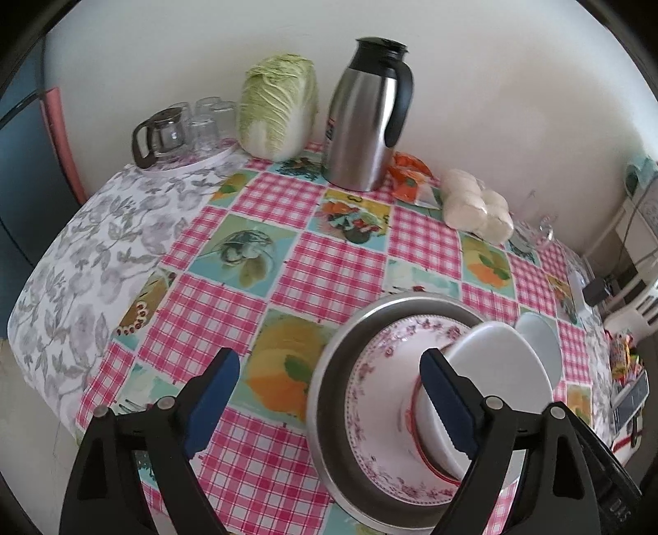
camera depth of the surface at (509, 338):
6 inches
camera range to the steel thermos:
13 inches
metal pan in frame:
yes
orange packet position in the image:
(407, 181)
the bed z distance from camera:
no bed in this image
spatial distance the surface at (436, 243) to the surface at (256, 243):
11 inches
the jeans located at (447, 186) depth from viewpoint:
no jeans in view
